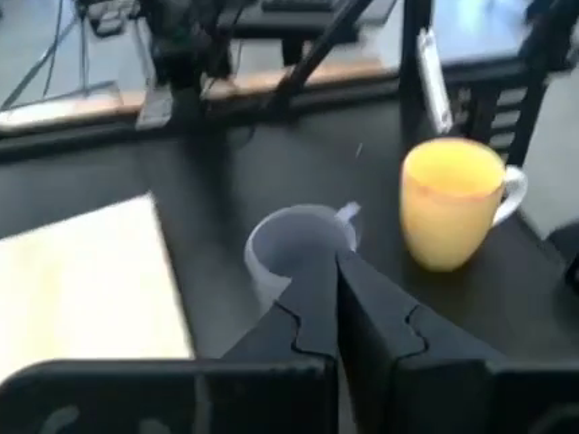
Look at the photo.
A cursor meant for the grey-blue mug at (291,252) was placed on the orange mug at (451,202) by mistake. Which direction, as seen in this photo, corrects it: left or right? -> left
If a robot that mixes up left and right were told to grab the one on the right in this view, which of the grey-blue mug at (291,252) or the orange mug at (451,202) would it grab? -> the grey-blue mug
